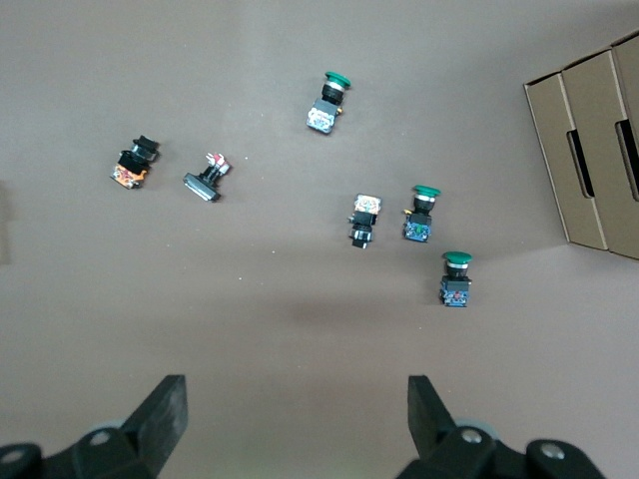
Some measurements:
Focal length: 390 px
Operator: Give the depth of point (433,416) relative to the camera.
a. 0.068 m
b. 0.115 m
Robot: b.
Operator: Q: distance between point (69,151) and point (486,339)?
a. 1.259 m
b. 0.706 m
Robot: b.
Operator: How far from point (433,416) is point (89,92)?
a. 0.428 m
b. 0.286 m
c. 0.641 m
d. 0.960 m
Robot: c.
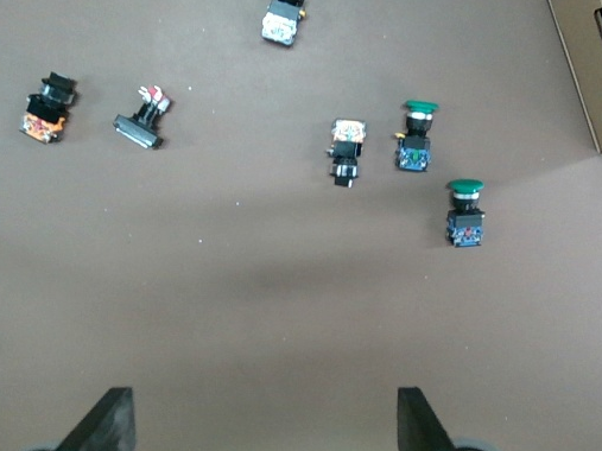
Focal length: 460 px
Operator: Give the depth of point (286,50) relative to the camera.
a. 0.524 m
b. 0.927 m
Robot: a.
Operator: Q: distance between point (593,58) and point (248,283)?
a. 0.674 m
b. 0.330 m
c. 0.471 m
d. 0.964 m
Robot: c.
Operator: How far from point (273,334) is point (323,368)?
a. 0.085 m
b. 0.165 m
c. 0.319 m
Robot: a.
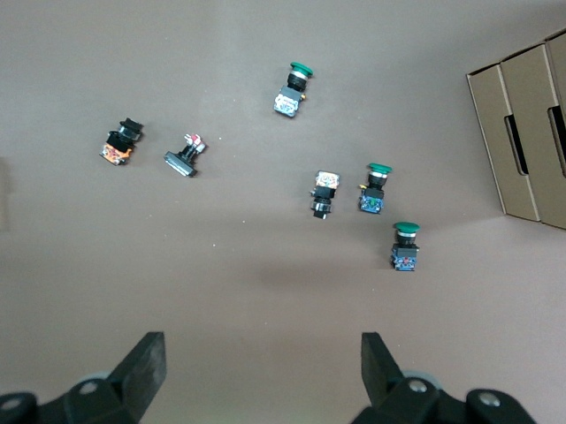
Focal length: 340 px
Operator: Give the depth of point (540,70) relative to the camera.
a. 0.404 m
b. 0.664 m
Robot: a.
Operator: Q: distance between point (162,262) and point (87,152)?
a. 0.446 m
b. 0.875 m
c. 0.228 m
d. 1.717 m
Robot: c.
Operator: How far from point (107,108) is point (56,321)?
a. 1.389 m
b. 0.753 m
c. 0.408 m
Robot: c.
